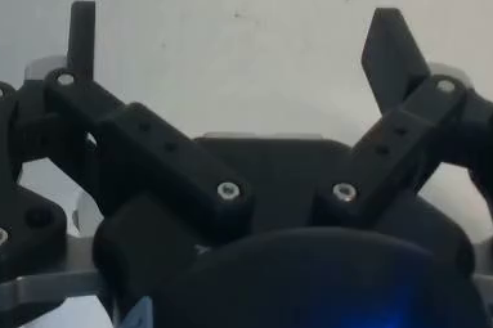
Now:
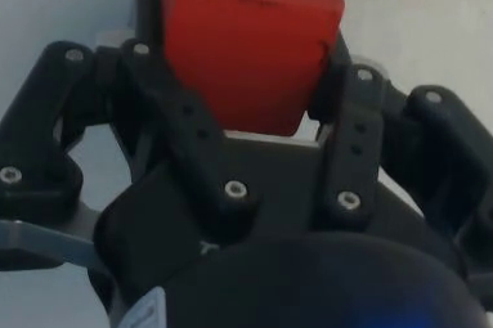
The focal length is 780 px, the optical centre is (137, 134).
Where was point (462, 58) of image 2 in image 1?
out of view
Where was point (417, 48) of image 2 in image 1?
out of view
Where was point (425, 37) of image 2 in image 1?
out of view
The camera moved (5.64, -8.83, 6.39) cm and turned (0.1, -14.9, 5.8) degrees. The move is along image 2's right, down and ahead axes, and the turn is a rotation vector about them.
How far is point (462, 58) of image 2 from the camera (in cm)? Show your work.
Match in image 1: out of view, so can't triangulate
Estimated depth: about 34.8 cm
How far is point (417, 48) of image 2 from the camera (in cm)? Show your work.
Match in image 1: out of view, so can't triangulate
Estimated depth: about 34.4 cm
